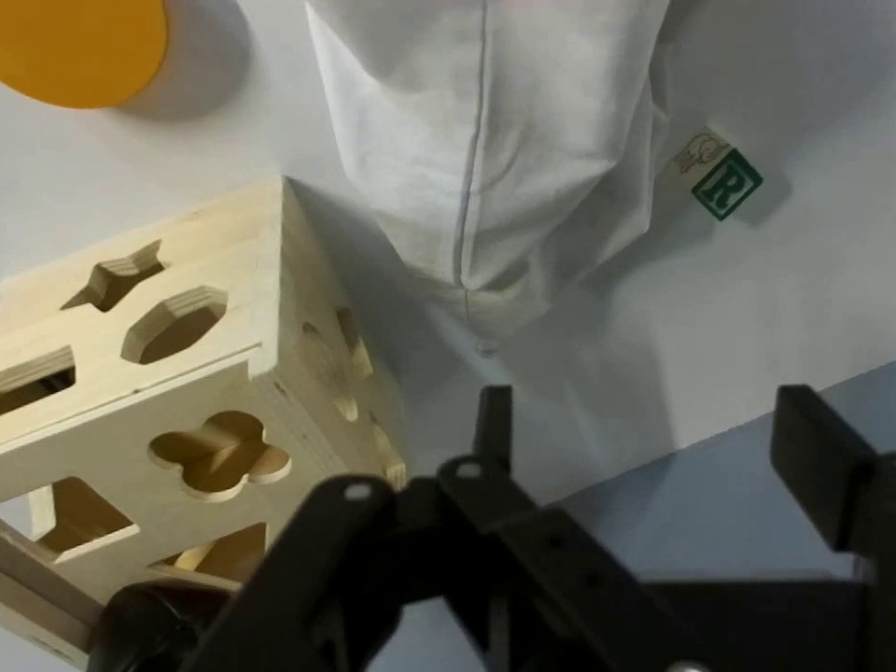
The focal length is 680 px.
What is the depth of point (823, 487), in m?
0.140
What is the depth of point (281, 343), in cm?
22.3
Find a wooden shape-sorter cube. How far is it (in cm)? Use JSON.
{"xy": [230, 243], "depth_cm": 27.9}
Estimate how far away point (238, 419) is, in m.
0.255
